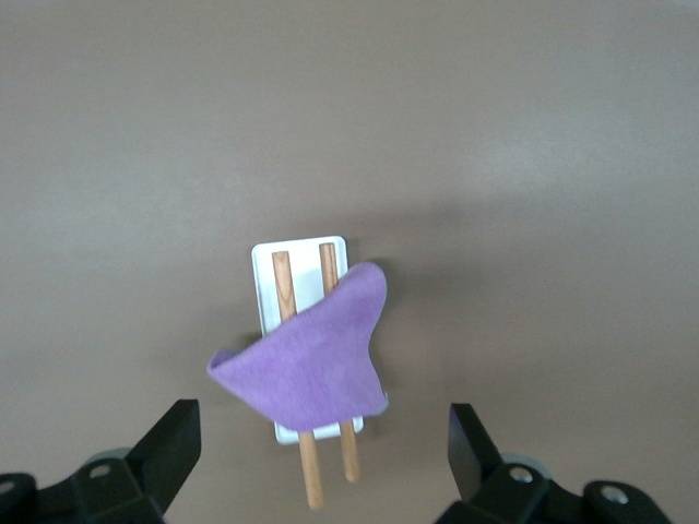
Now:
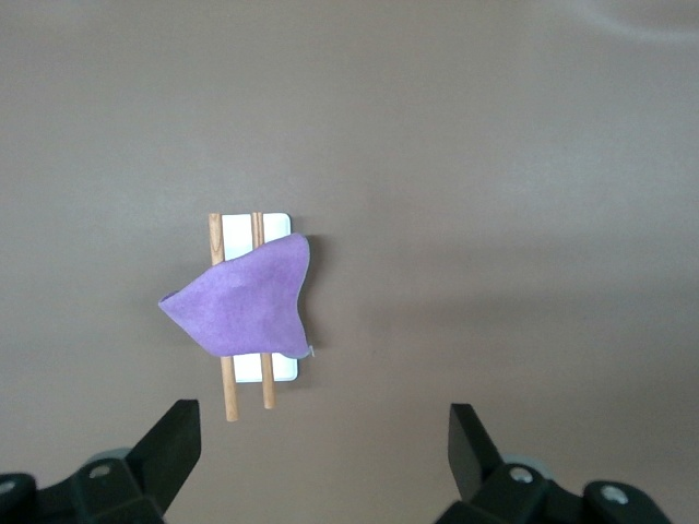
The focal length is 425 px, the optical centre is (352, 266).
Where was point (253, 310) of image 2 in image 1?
[334, 368]
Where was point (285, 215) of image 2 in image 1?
[339, 238]
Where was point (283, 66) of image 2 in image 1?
[325, 54]
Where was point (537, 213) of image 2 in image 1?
[619, 215]
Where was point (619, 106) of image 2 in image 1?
out of view
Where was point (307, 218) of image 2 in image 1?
[365, 239]
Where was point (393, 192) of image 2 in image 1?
[463, 202]
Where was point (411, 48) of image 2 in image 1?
[475, 29]
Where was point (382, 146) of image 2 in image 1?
[448, 148]
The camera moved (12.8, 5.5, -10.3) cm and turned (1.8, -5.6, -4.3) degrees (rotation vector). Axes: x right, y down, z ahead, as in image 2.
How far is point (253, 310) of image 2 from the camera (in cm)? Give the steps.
Same point in image 1: (334, 368)
Lens distortion: small
With the camera's turn undone = (334, 368) rotated by (-1.8, 5.6, 4.3) degrees = (367, 382)
Disparity in x = 367 - 253 = 114 px
Pixels from centre = 367 - 352 = 15 px
Depth = (focal length * move right - pixels from centre * move ahead) / disparity = (425 * 12.8 - 15 * (-10.3)) / 114 = (5440 - (-154.5)) / 114 = 5594.5 / 114 = 49.1 cm
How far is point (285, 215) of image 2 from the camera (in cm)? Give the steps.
Same point in image 1: (339, 238)
Lens distortion: small
With the camera's turn undone = (339, 238) rotated by (-1.8, 5.6, 4.3) degrees = (382, 252)
Disparity in x = 382 - 285 = 97 px
Pixels from centre = 382 - 352 = 30 px
Depth = (focal length * move right - pixels from centre * move ahead) / disparity = (425 * 12.8 - 30 * (-10.3)) / 97 = (5440 - (-309)) / 97 = 5749 / 97 = 59.3 cm
